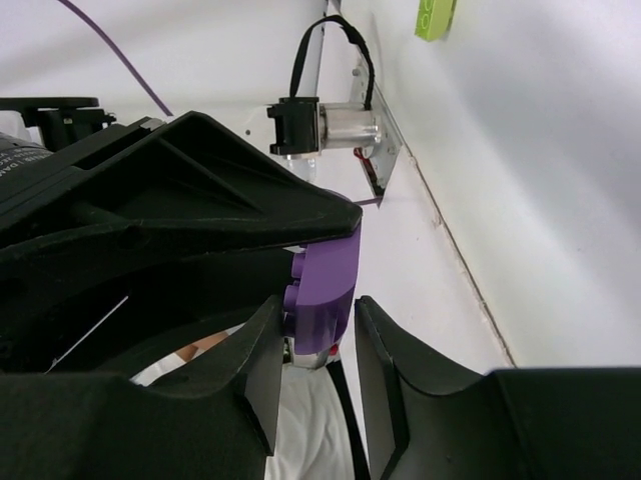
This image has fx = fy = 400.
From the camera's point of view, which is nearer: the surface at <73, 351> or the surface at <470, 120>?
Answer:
the surface at <73, 351>
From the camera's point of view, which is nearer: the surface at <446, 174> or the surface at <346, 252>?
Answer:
the surface at <346, 252>
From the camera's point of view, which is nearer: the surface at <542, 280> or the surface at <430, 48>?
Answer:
the surface at <542, 280>
